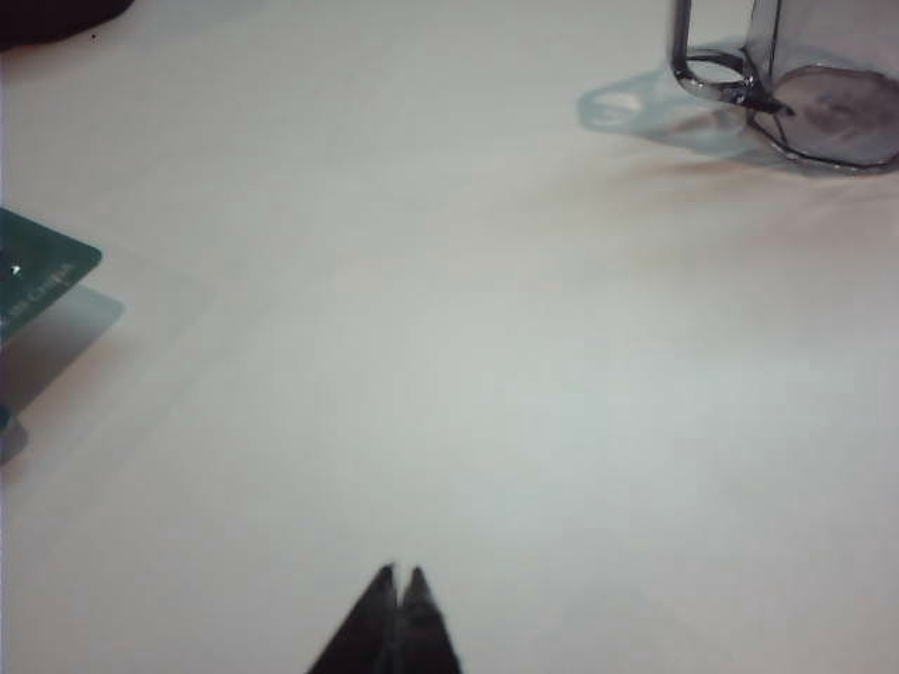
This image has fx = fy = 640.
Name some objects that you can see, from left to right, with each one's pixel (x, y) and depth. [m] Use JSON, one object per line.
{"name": "black plastic object", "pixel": [38, 264], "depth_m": 0.177}
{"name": "clear glass mug", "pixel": [849, 157], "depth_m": 0.205}

